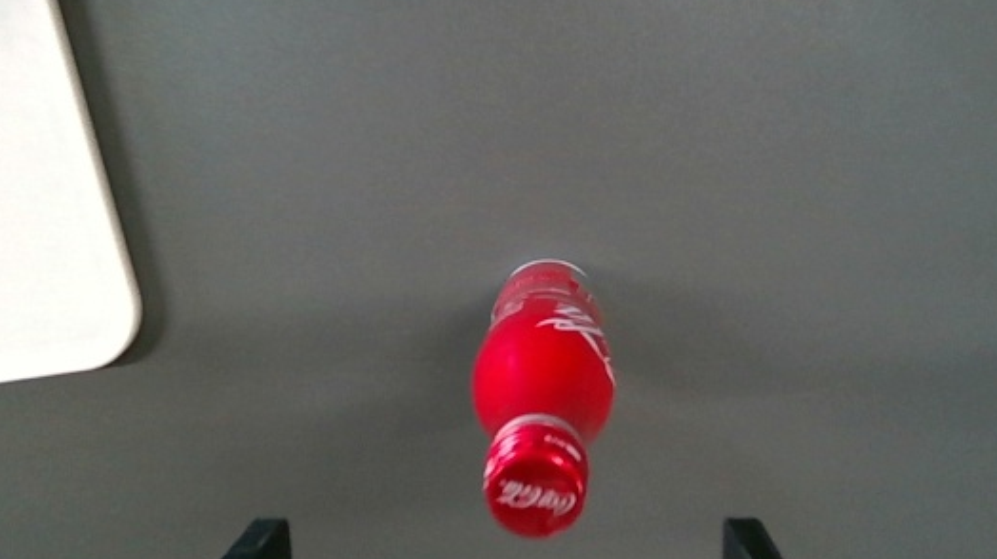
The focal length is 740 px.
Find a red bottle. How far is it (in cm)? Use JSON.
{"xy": [543, 373], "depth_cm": 21.2}
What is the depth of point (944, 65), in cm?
33.7
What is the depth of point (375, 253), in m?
0.355
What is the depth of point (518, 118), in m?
0.342
